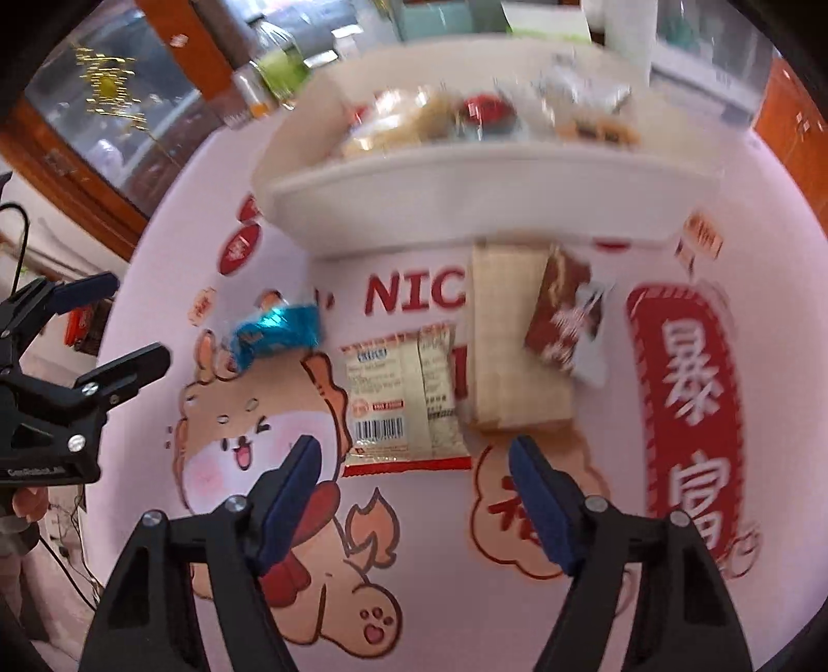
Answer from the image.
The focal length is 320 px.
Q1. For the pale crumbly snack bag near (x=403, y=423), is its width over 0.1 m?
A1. No

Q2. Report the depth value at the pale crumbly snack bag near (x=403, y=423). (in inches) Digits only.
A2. 6.4

